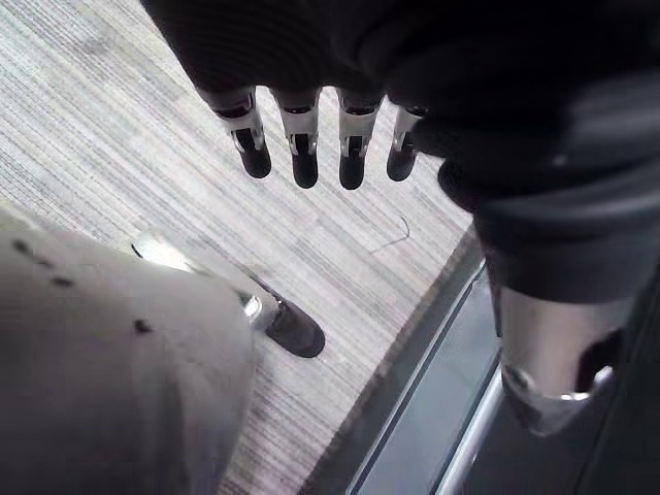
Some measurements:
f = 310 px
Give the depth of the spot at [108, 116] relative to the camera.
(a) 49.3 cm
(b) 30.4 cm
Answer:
a
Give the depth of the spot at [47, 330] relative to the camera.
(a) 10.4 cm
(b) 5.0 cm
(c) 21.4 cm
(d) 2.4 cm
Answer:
a
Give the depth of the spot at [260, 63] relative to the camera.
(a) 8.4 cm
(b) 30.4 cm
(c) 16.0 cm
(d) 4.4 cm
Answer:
a
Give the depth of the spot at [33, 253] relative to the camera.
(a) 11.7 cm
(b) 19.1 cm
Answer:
a
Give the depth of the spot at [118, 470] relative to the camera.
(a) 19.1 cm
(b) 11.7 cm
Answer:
b
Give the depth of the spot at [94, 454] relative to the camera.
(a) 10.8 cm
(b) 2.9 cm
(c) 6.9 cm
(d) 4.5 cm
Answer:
a
